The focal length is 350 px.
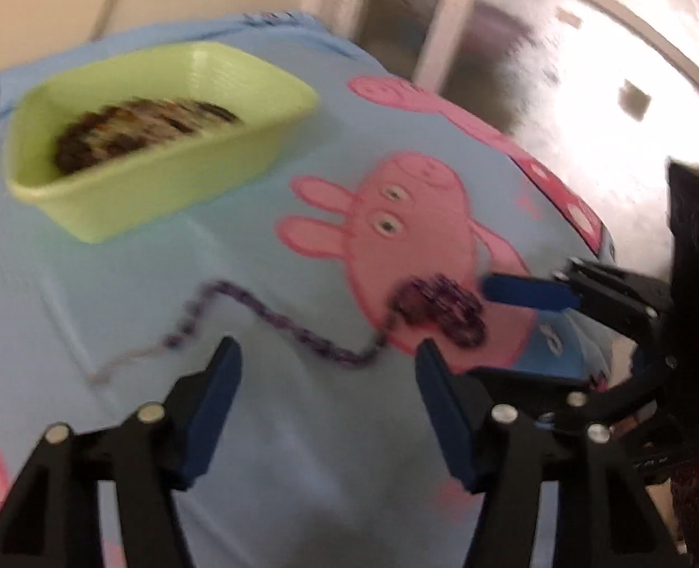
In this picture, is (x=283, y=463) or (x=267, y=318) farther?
(x=267, y=318)

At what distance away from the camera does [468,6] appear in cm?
34.9

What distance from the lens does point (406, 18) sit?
1.448 feet

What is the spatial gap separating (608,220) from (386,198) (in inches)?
16.14

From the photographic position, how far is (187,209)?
0.170 meters

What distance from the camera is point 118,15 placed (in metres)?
0.244

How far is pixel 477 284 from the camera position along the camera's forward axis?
0.198 meters

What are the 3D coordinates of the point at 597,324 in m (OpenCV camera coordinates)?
(0.195, 0.034, 0.218)

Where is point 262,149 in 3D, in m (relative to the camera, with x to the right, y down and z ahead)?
(-0.046, -0.071, 0.169)

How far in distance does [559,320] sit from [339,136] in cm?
21.2

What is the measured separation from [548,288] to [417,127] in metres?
0.202

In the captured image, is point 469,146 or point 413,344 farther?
point 469,146

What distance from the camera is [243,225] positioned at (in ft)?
0.575

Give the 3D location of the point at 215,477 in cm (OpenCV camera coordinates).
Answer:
(-4.7, 7.0, 10.4)

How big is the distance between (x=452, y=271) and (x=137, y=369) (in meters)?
0.171

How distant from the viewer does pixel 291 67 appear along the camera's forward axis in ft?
1.079

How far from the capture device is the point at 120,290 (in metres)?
0.134

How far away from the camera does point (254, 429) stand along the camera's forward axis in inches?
4.68

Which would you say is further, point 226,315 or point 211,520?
point 226,315

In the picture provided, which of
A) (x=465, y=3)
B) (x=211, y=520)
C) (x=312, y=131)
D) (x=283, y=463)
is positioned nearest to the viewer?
(x=211, y=520)

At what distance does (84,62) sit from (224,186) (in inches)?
11.25

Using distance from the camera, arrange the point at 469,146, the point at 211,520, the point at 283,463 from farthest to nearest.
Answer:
the point at 469,146 → the point at 283,463 → the point at 211,520

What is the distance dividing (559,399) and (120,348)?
0.585 feet
